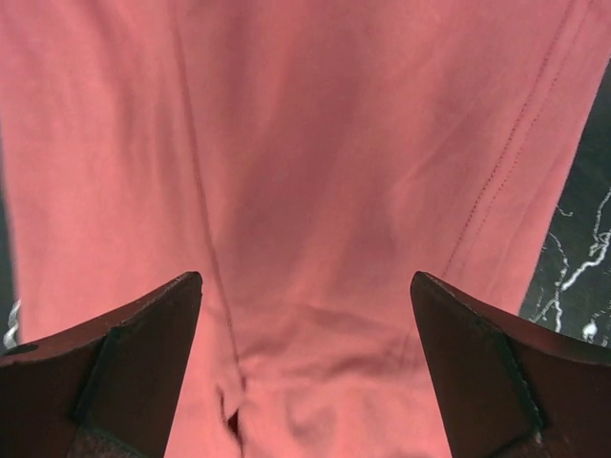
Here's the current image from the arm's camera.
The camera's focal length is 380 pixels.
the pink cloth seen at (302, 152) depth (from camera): 162 millimetres
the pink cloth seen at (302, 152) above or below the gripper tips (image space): above
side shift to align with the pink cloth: left 1 millimetre
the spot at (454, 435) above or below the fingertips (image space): below
